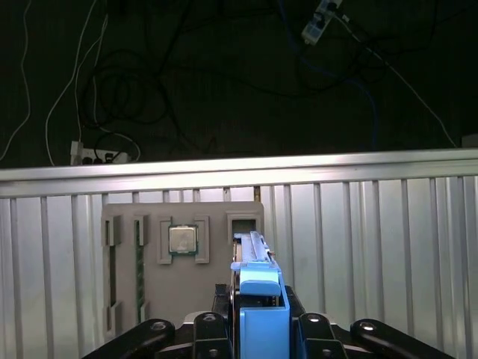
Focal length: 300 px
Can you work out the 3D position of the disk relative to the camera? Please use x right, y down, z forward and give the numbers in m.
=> (0.010, 0.047, 0.133)
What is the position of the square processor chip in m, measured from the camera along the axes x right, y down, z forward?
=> (-0.069, 0.072, 0.367)
